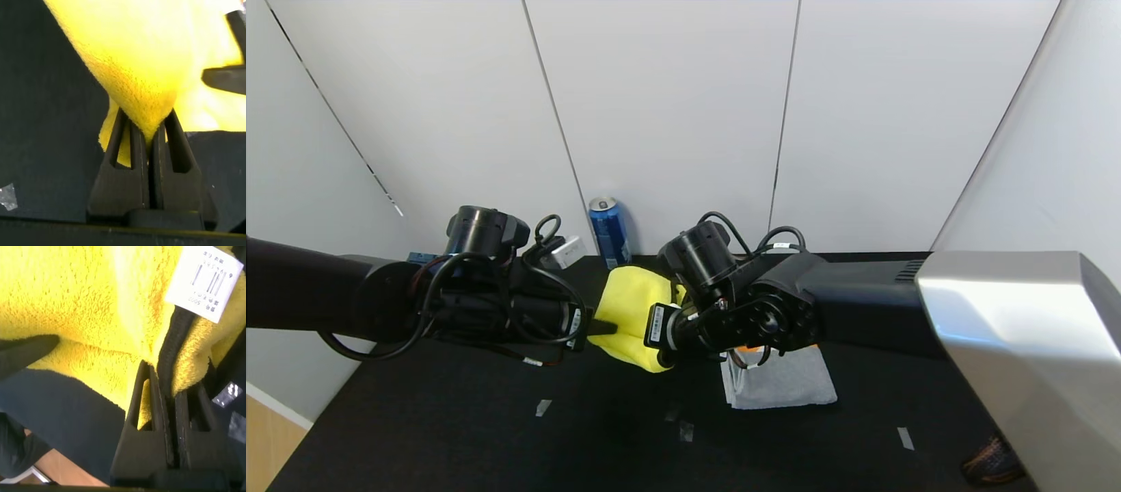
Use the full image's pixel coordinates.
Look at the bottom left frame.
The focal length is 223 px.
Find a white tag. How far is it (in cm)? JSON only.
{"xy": [204, 281], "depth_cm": 7.9}
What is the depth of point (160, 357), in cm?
9.0
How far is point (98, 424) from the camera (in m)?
0.323
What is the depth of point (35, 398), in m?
0.406
